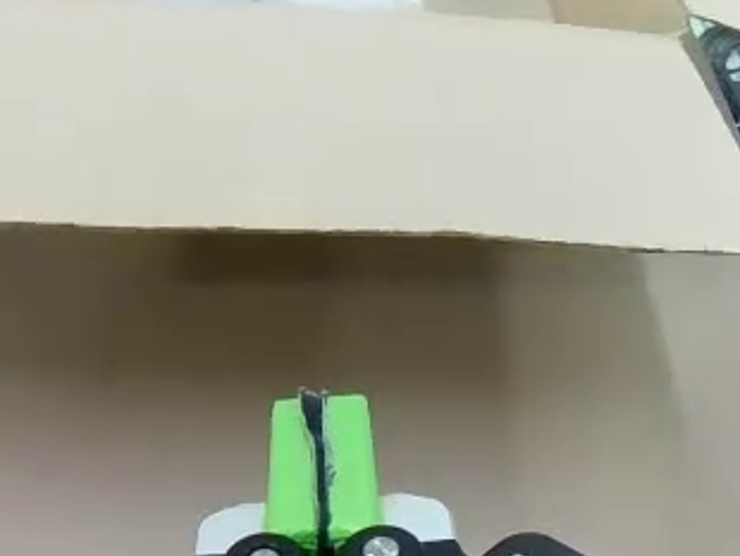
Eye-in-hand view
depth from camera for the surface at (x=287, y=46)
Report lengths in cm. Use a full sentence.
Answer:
Looking through the camera, the surface at (x=287, y=46) is about 32.0 cm away.
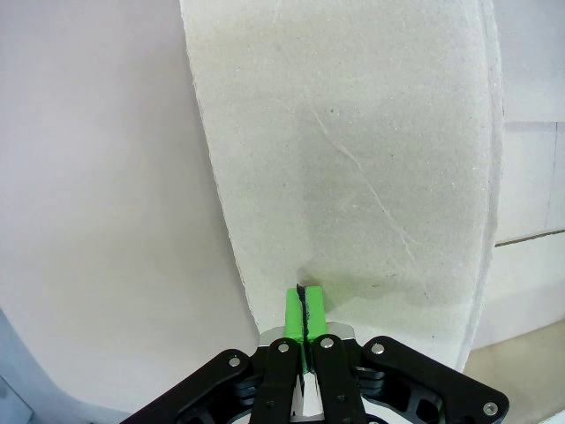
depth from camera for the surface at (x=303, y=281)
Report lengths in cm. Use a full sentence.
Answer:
Looking through the camera, the surface at (x=303, y=281) is about 15.6 cm away.
